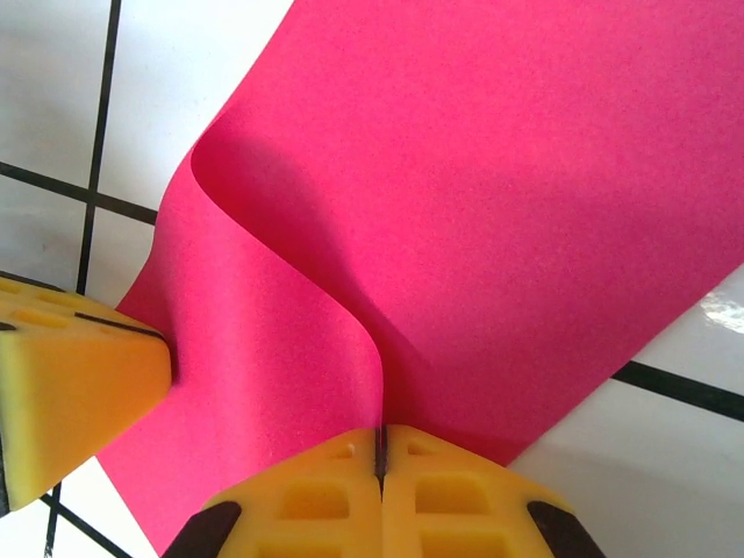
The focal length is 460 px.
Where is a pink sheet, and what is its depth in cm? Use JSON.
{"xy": [473, 197], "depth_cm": 8.3}
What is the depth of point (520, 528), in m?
0.06
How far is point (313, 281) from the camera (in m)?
0.10
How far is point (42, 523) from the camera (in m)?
0.15
